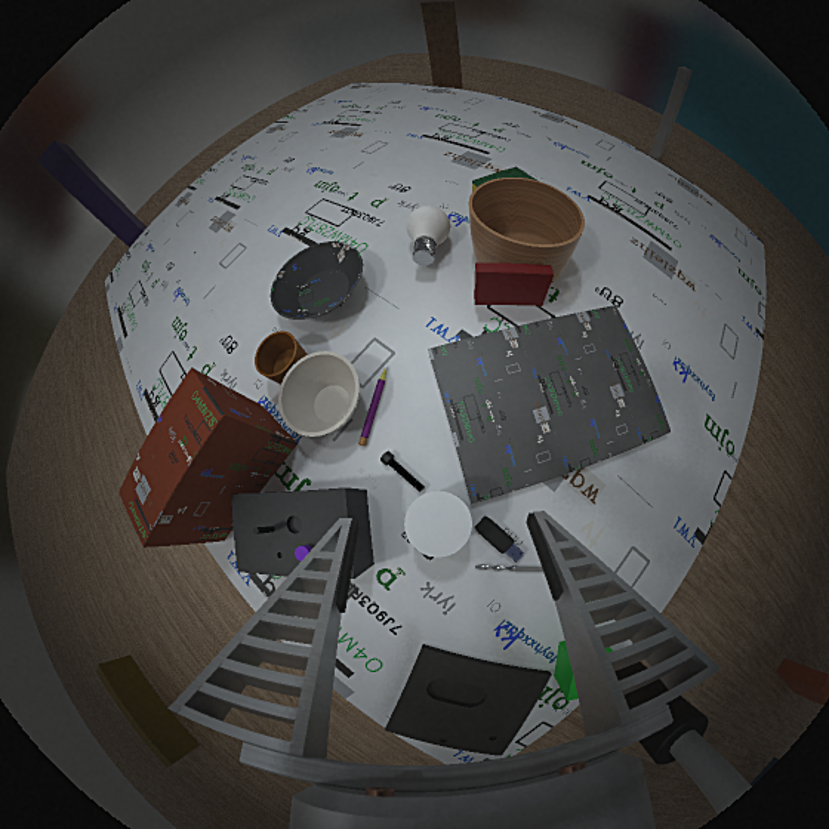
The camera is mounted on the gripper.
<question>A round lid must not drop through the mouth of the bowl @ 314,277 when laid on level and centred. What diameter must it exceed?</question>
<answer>11 centimetres</answer>
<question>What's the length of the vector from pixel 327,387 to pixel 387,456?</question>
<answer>10 centimetres</answer>
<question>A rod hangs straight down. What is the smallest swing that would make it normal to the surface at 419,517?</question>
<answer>0°</answer>
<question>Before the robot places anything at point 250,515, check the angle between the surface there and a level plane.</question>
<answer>0°</answer>
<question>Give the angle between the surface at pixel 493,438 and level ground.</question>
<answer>0°</answer>
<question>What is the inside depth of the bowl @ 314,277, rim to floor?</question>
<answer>3 centimetres</answer>
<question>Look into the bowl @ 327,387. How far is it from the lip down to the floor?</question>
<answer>4 centimetres</answer>
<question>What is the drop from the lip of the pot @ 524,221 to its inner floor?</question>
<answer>7 centimetres</answer>
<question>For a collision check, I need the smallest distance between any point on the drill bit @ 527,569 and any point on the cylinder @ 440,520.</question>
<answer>3 centimetres</answer>
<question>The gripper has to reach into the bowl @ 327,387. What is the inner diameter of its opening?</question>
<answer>8 centimetres</answer>
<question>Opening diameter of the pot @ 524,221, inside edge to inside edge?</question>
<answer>12 centimetres</answer>
